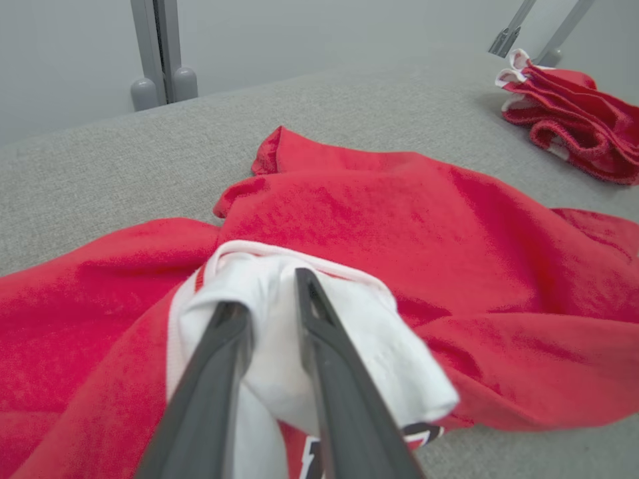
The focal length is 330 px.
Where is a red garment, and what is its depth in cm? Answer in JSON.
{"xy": [417, 215], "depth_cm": 16.3}
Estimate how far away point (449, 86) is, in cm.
34.5
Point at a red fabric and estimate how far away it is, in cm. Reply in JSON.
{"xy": [626, 144], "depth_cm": 25.4}
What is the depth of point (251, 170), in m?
0.216
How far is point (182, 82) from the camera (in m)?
0.522
